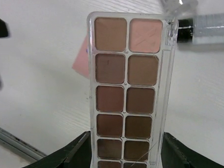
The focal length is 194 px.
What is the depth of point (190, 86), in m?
0.27
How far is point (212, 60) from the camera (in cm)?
26.0
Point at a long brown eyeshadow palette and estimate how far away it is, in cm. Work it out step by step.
Position in the image: (128, 95)
Edges: (90, 98), (167, 102)
Span in pixels = √((167 - 90)² + (102 - 98)²) = 77 px
Physical span ≈ 5.2 cm
Depth = focal length · physical span / span in pixels = 194 · 5.2 / 77 = 13.1 cm
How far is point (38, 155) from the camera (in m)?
0.33
